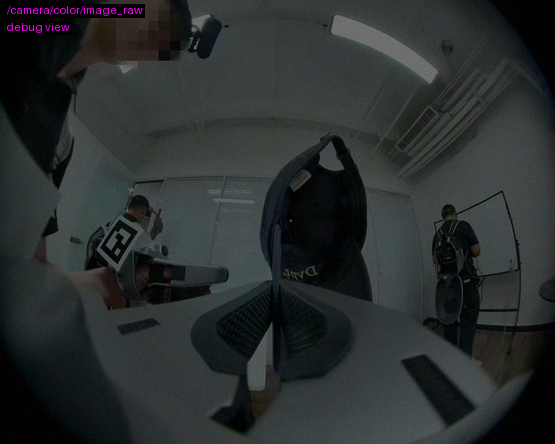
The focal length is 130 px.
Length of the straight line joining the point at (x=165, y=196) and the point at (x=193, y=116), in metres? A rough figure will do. 1.4
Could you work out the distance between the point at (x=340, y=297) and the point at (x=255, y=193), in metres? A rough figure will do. 1.7
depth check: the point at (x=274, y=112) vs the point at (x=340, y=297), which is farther point at (x=274, y=112)
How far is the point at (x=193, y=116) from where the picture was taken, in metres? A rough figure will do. 1.6
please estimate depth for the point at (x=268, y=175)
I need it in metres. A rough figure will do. 1.8
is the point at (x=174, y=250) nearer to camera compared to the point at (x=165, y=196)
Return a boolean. true
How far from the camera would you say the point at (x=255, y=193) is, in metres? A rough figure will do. 1.7
